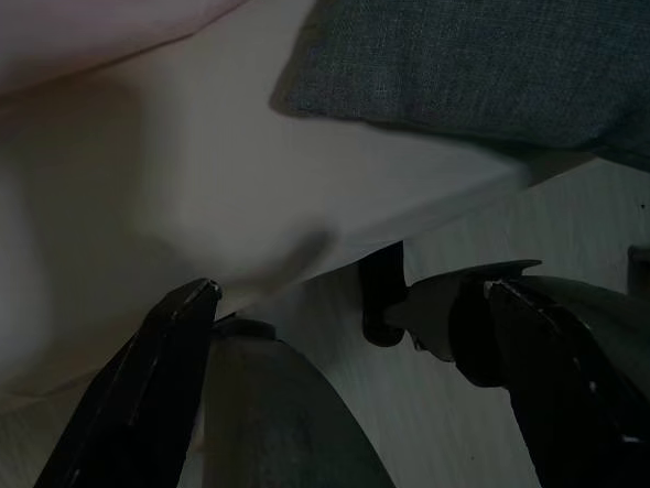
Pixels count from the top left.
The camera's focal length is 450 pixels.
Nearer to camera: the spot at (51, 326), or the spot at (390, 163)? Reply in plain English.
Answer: The spot at (51, 326) is nearer the lens.
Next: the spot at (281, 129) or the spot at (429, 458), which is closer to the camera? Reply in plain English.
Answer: The spot at (281, 129) is nearer.
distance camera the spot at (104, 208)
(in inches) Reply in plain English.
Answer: It's roughly 7.0in from the lens.
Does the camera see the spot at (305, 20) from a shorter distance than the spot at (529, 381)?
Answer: No
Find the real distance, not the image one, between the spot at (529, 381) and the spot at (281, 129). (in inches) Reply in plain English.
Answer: Looks like 5.7in.
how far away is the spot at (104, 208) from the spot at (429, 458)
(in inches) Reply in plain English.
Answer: Close to 28.0in.
